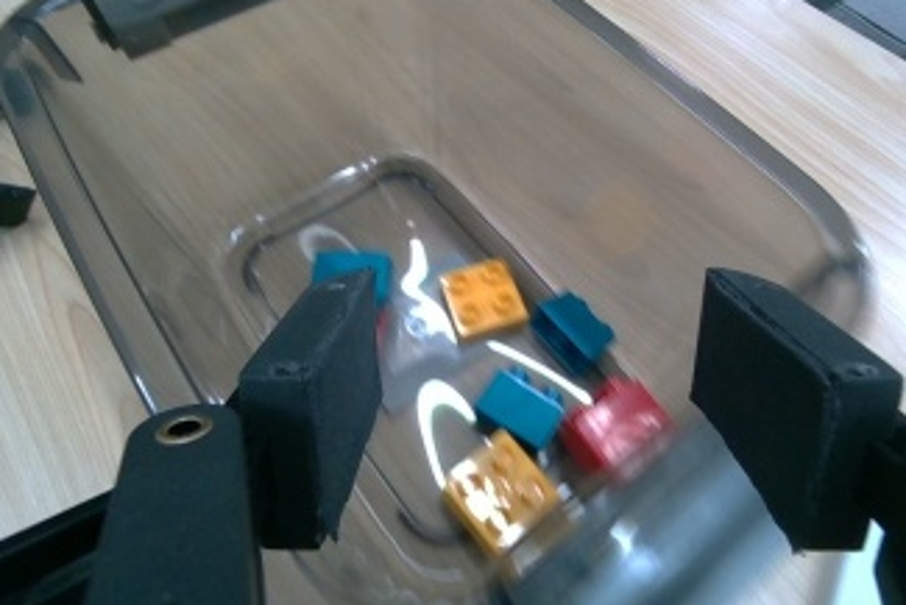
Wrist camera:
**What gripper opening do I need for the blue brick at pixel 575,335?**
3.2 cm

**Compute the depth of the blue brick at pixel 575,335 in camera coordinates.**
25.8 cm

